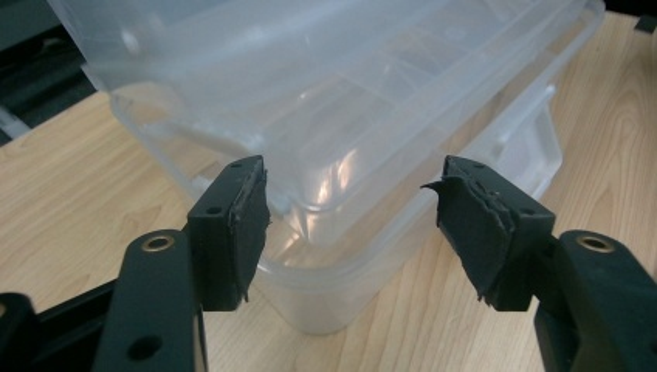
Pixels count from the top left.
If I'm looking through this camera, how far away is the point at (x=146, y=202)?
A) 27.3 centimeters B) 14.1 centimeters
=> A) 27.3 centimeters
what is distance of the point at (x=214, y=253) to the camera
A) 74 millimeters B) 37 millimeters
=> A) 74 millimeters
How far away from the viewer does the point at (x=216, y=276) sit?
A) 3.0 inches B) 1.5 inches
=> A) 3.0 inches
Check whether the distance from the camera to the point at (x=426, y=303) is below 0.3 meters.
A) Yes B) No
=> A) Yes
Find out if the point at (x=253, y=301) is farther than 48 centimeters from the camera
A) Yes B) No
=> B) No
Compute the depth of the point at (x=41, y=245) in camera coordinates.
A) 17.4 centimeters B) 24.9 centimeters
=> B) 24.9 centimeters
